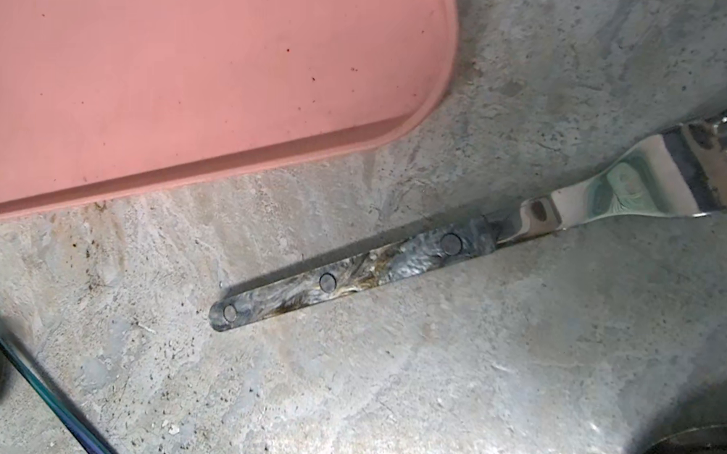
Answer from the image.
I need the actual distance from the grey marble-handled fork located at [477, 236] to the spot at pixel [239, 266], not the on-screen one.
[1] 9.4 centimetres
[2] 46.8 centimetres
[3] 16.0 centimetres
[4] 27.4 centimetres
[1]
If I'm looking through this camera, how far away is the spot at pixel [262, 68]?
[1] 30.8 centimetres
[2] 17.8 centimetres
[2]
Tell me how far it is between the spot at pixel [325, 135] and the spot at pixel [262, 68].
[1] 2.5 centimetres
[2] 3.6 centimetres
[2]
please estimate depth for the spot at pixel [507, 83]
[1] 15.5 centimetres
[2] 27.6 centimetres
[1]
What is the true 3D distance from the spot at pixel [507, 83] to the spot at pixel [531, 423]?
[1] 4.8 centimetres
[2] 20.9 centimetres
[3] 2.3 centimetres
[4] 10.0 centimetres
[4]
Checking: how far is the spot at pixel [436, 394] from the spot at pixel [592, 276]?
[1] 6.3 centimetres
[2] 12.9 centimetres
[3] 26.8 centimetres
[1]
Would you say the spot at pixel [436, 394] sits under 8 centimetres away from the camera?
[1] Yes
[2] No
[2]
